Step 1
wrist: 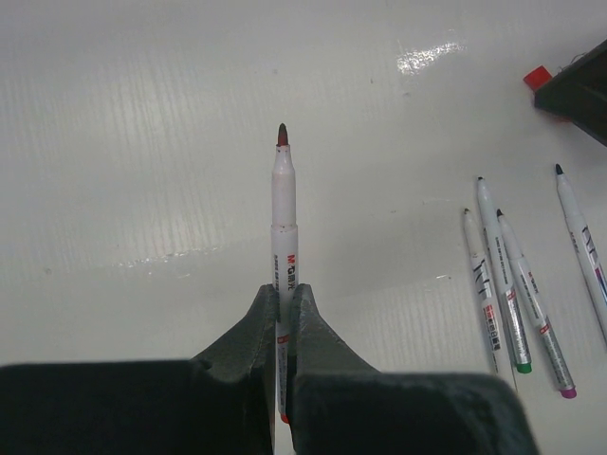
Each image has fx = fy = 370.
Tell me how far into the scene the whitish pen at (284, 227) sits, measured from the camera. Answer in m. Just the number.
0.127

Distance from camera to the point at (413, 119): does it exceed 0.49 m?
no

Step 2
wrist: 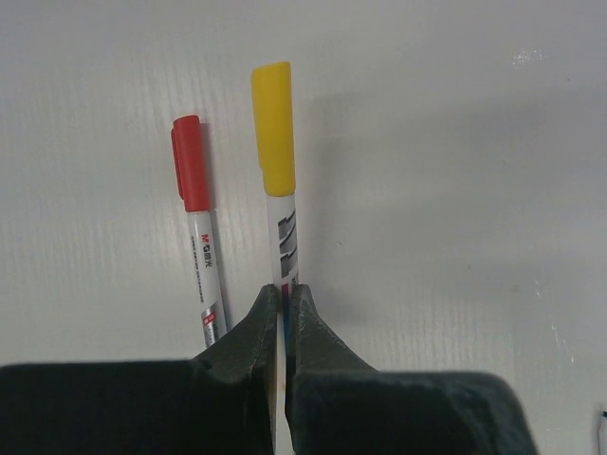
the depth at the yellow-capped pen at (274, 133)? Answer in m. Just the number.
0.101

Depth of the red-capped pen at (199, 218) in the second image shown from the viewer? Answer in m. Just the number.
0.164

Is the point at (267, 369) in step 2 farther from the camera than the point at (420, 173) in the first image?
no

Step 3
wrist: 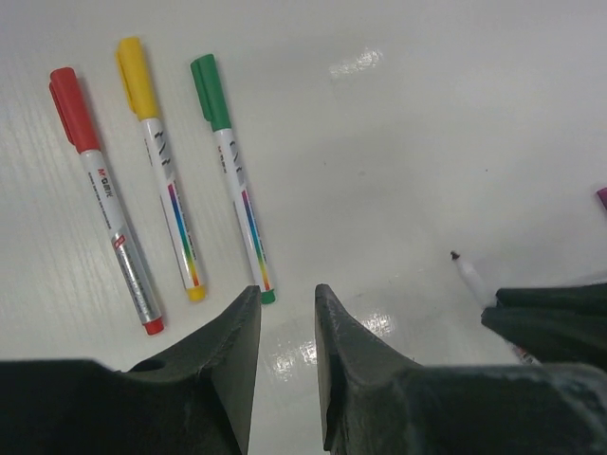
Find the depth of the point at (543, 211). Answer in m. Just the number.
0.257

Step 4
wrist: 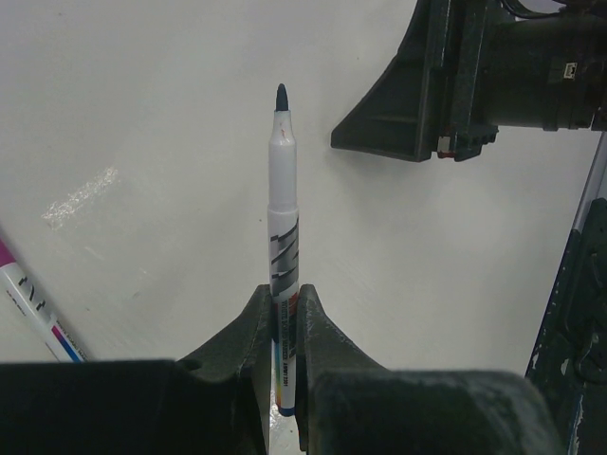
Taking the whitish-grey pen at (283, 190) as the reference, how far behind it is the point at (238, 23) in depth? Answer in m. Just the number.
0.171

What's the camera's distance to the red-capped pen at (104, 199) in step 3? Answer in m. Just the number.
0.185

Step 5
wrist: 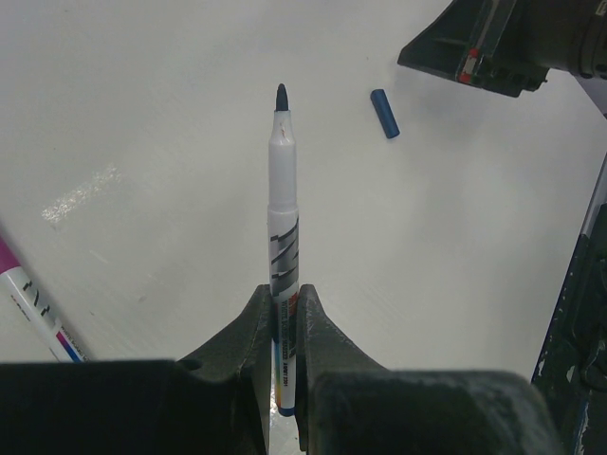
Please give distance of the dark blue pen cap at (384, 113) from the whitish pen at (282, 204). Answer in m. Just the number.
0.227

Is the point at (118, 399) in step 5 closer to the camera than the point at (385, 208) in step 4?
yes

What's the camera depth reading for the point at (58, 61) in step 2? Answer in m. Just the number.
0.168

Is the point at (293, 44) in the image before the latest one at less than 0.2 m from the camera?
no

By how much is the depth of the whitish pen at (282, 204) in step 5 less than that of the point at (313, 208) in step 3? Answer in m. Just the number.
0.107

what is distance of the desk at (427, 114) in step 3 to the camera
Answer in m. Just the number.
0.235

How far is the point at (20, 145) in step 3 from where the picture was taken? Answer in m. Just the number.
0.184

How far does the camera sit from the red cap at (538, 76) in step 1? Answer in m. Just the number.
0.230

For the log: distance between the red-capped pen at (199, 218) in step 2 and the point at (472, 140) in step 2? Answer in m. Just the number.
0.127

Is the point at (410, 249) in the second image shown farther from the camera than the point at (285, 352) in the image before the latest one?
yes

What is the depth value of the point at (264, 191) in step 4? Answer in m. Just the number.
0.254

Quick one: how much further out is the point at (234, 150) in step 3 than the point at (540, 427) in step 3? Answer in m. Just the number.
0.171

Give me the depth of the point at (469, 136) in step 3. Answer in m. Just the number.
0.243

